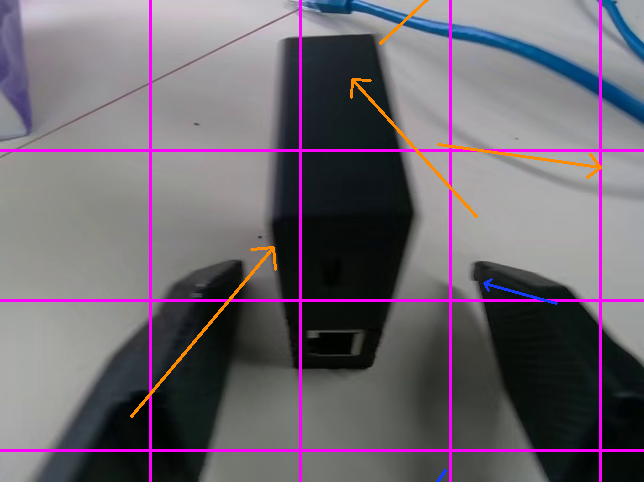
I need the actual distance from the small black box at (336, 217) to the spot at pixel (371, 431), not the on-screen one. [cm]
5.4
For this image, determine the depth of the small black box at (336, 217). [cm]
5.7
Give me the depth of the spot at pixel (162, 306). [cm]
7.0
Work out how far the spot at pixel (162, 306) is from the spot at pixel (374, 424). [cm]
5.2
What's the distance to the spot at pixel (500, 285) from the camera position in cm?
8.6
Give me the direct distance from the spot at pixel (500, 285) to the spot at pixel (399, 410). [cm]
3.6
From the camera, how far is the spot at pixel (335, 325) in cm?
7.6
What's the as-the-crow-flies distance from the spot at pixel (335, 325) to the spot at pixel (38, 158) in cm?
13.4
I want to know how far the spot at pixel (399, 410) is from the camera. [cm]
8.8
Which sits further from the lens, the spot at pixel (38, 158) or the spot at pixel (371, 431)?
spot at pixel (38, 158)
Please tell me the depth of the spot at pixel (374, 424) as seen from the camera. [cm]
8.6
